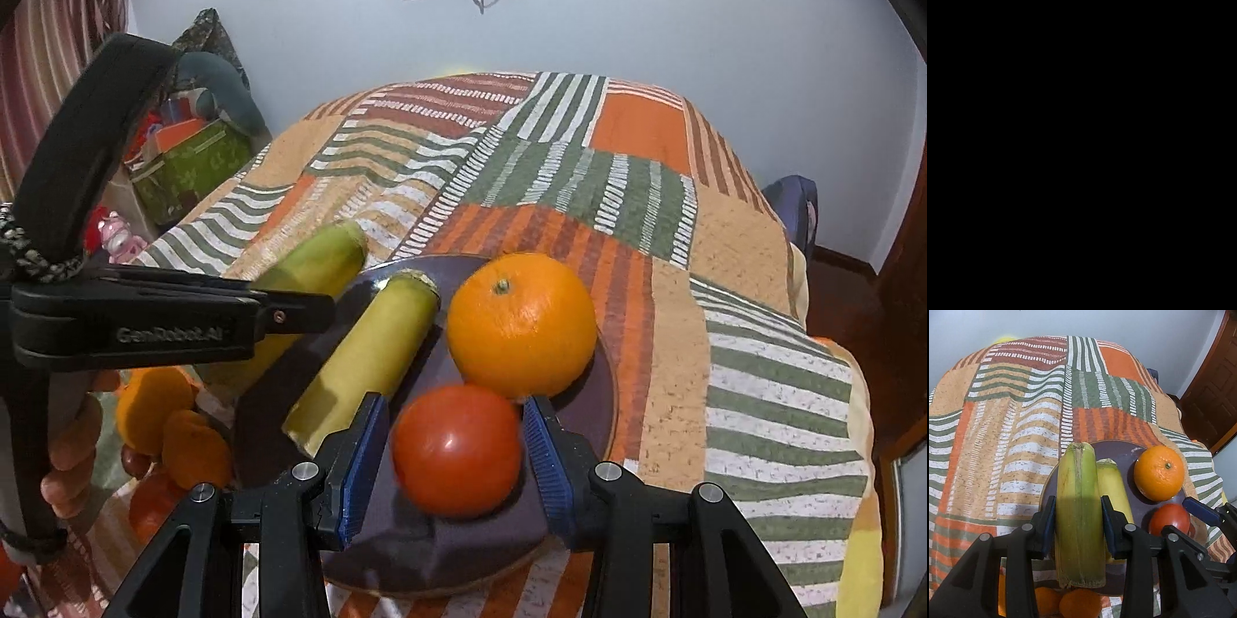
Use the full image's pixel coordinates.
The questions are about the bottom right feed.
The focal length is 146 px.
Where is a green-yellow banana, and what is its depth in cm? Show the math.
Location: (1079, 499)
Opposite edges: (1055, 515), (1102, 515)
Apparent size = 1102 - 1055 = 47 px
Physical size ≈ 3.2 cm
Depth = focal length × physical size / apparent size = 146 × 3.2 / 47 = 9.9 cm
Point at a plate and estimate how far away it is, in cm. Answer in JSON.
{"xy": [1122, 452], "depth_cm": 18.8}
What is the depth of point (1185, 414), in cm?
157.2
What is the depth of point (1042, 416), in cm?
19.1
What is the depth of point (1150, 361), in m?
1.09
